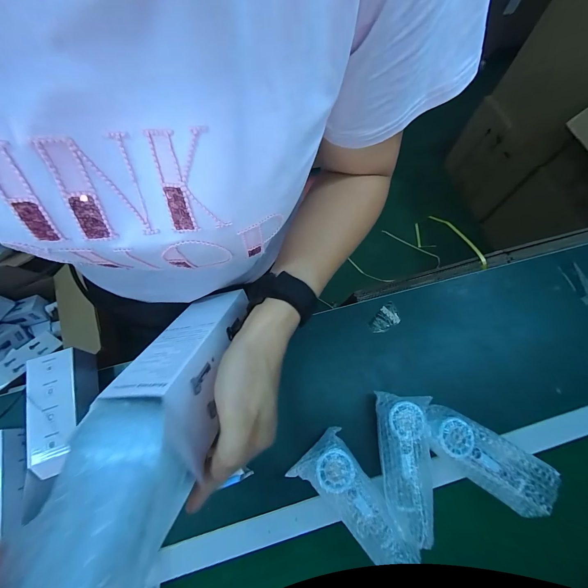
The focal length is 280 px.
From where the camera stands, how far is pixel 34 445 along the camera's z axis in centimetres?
40.5

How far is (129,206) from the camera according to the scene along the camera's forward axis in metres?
0.163

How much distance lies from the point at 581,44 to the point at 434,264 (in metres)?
0.911

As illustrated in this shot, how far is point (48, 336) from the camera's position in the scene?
0.933 m

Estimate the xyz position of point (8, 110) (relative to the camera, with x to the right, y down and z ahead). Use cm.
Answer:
(-12.5, -8.0, 12.2)

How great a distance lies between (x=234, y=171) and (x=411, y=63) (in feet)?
0.463

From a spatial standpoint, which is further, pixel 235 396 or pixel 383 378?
pixel 383 378

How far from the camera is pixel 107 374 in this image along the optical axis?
52.6 centimetres

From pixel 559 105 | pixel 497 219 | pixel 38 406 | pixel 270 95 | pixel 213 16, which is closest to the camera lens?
pixel 213 16

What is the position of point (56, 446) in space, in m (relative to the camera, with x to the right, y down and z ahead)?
(-0.347, 0.223, 0.409)

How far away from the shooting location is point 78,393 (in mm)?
447

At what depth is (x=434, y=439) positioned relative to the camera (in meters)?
0.428

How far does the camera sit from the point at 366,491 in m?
0.405

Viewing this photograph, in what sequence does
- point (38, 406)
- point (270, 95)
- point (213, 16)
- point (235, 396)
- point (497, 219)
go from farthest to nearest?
point (497, 219), point (38, 406), point (235, 396), point (270, 95), point (213, 16)

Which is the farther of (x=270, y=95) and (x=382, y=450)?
(x=382, y=450)

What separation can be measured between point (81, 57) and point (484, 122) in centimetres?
179.5

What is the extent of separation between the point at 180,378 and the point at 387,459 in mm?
364

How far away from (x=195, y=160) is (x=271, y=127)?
0.044 m

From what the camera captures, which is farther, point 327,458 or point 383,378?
point 383,378

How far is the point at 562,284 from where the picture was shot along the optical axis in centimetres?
60.7

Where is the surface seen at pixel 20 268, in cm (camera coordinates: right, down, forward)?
(-87.3, -8.2, 89.1)

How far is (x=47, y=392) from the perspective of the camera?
0.440 m

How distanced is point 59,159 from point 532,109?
163.0 centimetres
